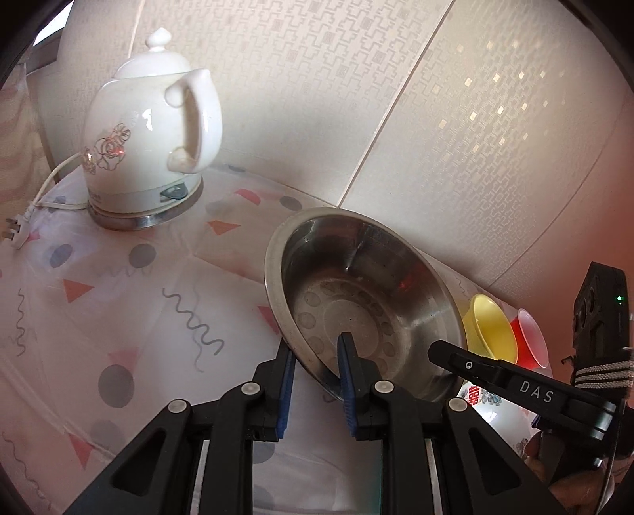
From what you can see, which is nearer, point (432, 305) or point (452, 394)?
point (452, 394)

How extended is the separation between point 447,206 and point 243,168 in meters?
0.310

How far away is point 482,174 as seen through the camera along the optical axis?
0.894 feet

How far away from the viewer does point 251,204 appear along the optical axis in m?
0.274

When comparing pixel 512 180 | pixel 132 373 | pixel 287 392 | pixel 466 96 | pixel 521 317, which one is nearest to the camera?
pixel 287 392

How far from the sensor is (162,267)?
0.181m

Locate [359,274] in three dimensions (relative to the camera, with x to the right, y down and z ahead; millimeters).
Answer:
(40, -1, 217)

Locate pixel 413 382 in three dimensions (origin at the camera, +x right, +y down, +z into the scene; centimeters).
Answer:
(7.5, 8.1, 16.2)

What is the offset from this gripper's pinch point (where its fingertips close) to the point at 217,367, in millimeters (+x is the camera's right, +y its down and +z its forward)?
(-69, 30, 22)

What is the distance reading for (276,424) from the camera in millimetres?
68

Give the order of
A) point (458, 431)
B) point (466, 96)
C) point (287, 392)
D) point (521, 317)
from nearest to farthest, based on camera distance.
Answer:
point (458, 431) → point (287, 392) → point (466, 96) → point (521, 317)

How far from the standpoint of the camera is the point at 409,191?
31.8 cm

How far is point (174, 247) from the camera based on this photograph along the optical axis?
198 mm

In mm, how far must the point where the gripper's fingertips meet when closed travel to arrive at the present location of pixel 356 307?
85

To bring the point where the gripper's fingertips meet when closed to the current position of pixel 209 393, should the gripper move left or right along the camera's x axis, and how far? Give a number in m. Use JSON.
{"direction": "left", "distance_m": 0.071}

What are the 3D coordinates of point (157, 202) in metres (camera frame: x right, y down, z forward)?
(-0.153, -0.072, 0.192)

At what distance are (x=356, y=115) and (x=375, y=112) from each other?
0.024 m

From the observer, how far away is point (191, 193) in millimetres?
233

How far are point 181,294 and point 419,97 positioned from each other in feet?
1.090

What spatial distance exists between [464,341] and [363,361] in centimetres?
12.5

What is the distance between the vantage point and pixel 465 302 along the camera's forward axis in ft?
1.063

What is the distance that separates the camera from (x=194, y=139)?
155 mm

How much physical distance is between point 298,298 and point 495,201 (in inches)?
13.92

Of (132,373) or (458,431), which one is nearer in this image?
(458,431)

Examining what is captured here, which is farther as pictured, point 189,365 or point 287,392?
point 189,365

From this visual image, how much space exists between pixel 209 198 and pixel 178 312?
0.151 metres

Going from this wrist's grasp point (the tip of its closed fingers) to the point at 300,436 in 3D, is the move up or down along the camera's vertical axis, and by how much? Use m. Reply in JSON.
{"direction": "down", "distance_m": 0.077}
